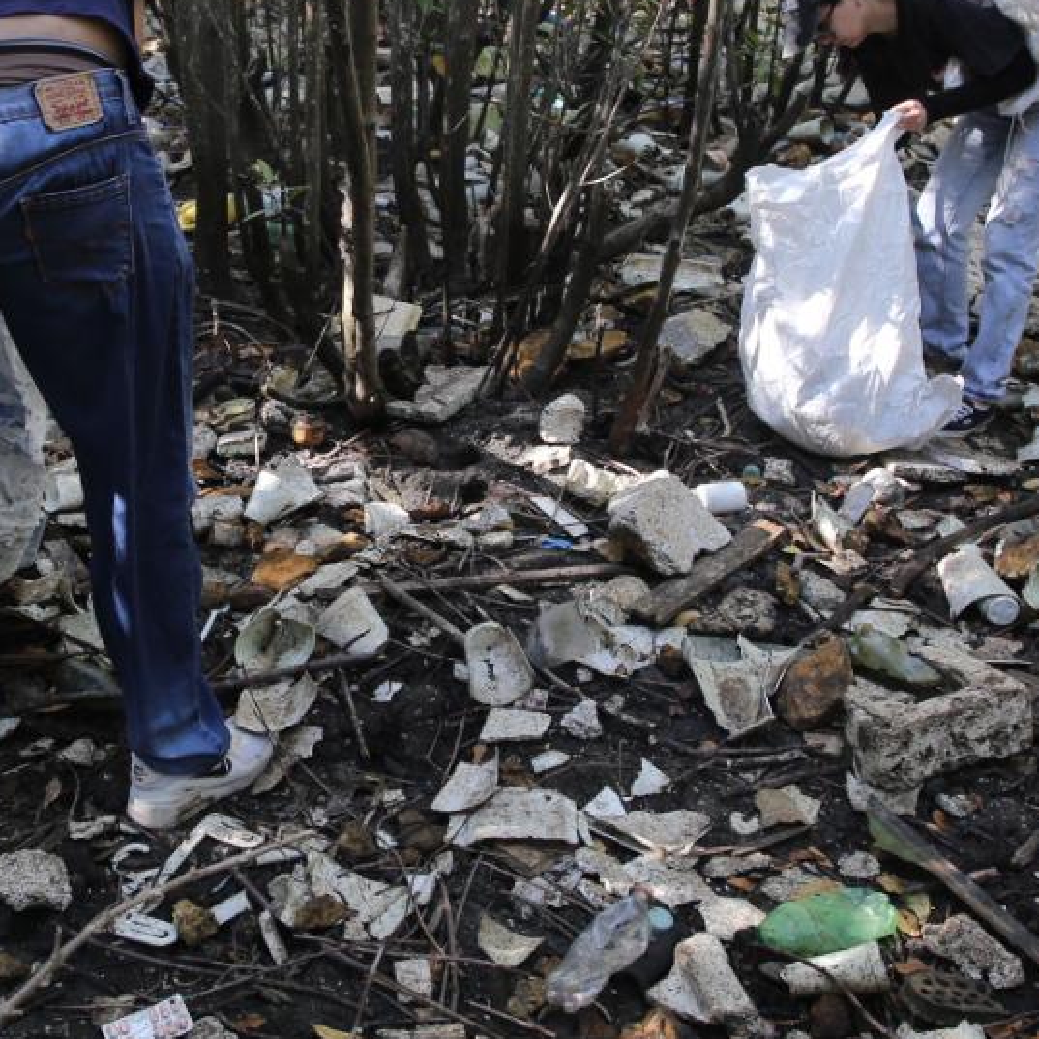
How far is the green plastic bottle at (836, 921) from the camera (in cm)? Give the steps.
Edges: (757, 935), (891, 900)
Real span ≈ 19.8 cm
Apparent span = sqrt((891 - 757)^2 + (935 - 900)^2) = 138 px
Focal length ≈ 1520 px
Distance from the camera = focal length * real span / apparent span = 1520 * 19.8 / 138 = 218.1 cm
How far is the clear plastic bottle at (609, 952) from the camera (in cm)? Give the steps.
Edges: (651, 903), (552, 1005)
Real span ≈ 20.3 cm
Apparent span = sqrt((651 - 552)^2 + (1005 - 903)^2) = 142 px
Distance from the camera = focal length * real span / apparent span = 1520 * 20.3 / 142 = 217.3 cm
